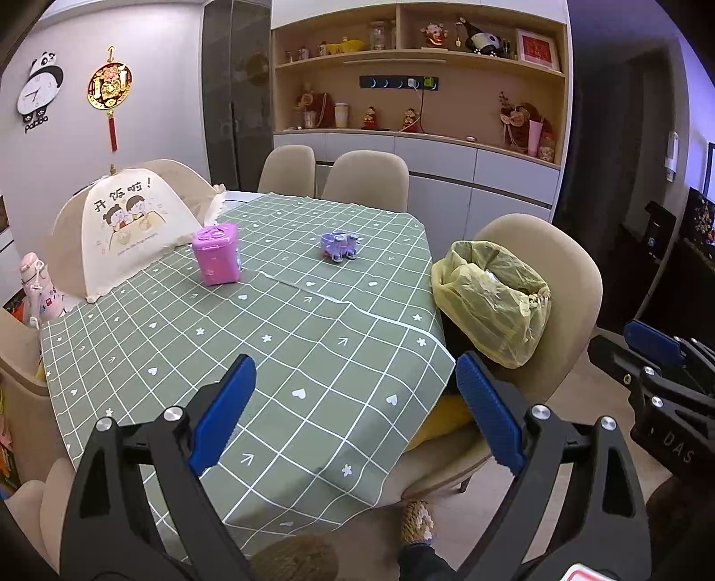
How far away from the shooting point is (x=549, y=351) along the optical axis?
0.398 meters

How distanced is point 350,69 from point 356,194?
995mm

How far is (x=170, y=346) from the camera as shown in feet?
1.116

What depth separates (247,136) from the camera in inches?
65.62

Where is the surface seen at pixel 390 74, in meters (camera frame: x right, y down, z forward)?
(0.213, -1.266, 1.287)

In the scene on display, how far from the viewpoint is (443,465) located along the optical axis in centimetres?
47.9

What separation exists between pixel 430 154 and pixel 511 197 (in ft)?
1.493

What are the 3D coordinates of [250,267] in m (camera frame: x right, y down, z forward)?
(-0.209, -0.035, 0.521)

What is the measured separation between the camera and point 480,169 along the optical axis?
1134mm

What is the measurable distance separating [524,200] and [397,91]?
96.7cm

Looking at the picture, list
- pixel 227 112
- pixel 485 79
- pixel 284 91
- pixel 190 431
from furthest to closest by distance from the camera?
pixel 227 112 → pixel 284 91 → pixel 485 79 → pixel 190 431

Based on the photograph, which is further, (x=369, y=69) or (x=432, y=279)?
(x=369, y=69)

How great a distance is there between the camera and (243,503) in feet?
0.606

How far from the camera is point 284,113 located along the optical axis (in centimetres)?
153.7

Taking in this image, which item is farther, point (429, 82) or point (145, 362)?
point (429, 82)

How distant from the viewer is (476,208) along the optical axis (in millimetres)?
1239

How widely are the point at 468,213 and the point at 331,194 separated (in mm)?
684

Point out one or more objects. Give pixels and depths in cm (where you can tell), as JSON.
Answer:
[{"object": "beige chair", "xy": [568, 277], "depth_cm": 40.6}, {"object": "pink bottle", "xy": [38, 291]}, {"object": "purple toy", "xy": [340, 246], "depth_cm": 53.4}, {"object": "yellow bag", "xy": [492, 300], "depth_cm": 36.9}, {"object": "pink toy case", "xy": [217, 259], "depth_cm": 43.6}, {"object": "green checked tablecloth", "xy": [277, 358], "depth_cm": 34.1}]
